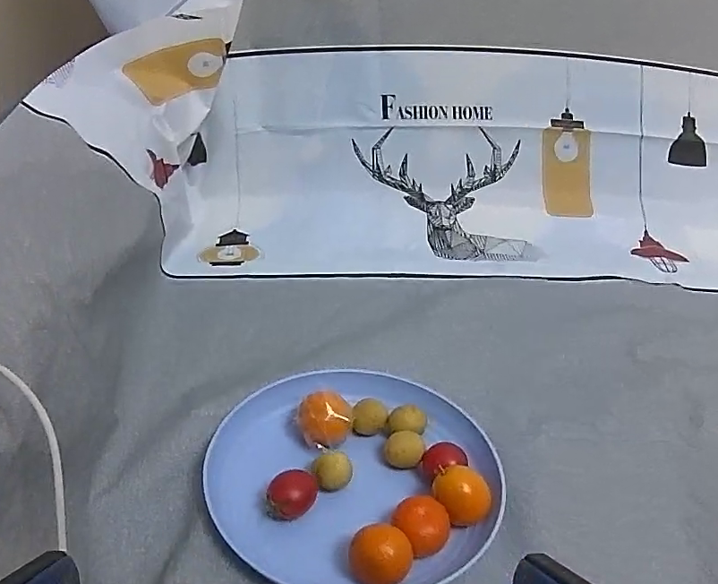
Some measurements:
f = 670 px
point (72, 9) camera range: 32.0 inches
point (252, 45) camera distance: 27.1 inches
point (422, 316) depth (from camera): 23.4 inches
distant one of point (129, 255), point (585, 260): point (585, 260)
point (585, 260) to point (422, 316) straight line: 8.6 inches
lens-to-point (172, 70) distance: 25.0 inches
